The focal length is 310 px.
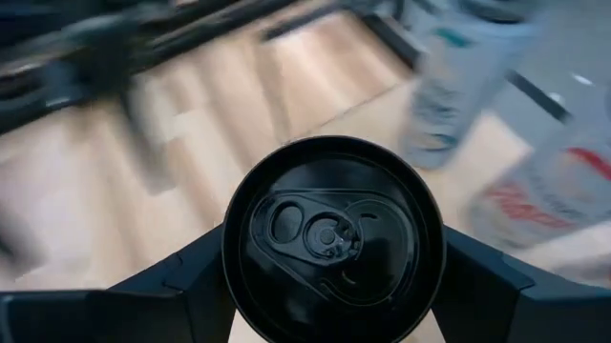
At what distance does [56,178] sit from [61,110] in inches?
4.20

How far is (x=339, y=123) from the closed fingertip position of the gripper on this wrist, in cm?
23.1

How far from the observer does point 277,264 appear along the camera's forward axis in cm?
7.8

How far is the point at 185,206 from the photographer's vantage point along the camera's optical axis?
346mm

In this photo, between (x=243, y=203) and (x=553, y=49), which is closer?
(x=243, y=203)

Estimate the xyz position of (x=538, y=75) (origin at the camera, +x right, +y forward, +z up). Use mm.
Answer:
(1063, 1387, 441)

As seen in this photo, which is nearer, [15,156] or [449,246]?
[449,246]

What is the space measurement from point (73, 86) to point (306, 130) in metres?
0.316

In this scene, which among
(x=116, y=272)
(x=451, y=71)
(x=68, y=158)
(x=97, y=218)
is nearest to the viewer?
(x=451, y=71)

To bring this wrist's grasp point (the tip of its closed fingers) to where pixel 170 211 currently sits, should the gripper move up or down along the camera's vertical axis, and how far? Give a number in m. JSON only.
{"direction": "down", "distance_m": 0.024}

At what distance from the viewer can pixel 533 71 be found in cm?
138.4

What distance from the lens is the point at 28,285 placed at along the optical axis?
318mm

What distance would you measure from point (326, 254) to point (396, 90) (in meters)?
0.302

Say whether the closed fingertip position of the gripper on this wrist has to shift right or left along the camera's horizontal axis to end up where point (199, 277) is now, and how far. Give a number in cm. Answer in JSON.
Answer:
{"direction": "left", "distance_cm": 3.2}

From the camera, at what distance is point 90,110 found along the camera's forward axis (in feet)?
1.366

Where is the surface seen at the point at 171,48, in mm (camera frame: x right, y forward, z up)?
(-188, 442, 180)

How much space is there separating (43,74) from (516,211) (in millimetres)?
566

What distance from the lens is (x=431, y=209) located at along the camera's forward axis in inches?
3.03

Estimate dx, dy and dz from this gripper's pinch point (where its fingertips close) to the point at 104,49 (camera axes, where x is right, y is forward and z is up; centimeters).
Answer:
(-9.6, 2.3, 7.2)

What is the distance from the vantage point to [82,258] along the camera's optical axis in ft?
1.072

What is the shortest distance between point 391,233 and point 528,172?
0.157 m

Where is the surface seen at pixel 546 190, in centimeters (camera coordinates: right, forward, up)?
(14.0, 17.7, -0.9)

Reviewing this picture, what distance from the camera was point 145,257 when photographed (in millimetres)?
323

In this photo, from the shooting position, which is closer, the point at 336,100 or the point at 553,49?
the point at 336,100

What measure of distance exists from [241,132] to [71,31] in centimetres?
24.8

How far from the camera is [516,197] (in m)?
0.201

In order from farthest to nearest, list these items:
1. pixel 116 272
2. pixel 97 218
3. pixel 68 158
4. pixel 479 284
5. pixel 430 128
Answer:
pixel 68 158, pixel 97 218, pixel 116 272, pixel 430 128, pixel 479 284
